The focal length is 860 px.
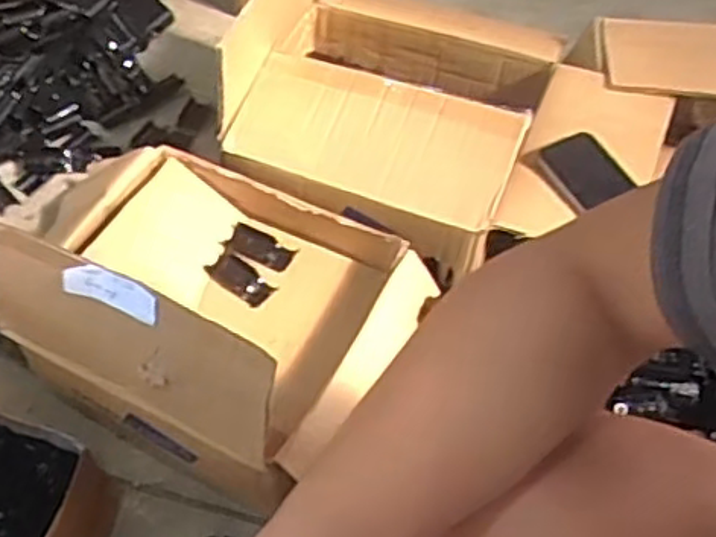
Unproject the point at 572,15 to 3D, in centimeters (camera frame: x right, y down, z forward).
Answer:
(32.1, -38.4, 137.2)

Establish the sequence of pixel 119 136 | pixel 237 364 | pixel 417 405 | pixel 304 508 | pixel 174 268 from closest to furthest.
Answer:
1. pixel 304 508
2. pixel 417 405
3. pixel 237 364
4. pixel 174 268
5. pixel 119 136

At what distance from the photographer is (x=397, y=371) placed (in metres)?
0.392

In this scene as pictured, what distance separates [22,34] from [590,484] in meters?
1.015

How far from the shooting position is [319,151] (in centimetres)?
93.0

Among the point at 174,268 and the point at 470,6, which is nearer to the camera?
the point at 174,268

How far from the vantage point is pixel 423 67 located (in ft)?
3.633

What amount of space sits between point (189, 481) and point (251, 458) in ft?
0.556

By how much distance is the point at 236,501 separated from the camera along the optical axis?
0.861 meters

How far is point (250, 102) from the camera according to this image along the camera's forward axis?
95.1 centimetres

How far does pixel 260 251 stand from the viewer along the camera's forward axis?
931 mm

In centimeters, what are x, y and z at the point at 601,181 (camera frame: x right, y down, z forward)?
(25.1, -9.0, 94.6)

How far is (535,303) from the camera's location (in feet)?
1.366

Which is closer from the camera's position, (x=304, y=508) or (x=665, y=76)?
(x=304, y=508)

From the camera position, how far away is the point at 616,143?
100.2 centimetres

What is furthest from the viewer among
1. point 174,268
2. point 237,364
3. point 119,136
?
point 119,136

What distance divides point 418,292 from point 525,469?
0.473 metres

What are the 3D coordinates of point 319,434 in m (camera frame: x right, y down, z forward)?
(-0.034, 0.146, 0.761)

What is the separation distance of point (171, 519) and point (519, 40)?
68.2 centimetres

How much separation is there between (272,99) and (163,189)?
15.6 centimetres

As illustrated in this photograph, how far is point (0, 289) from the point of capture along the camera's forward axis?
772mm

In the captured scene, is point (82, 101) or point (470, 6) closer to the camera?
point (82, 101)

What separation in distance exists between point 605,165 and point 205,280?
1.448 feet
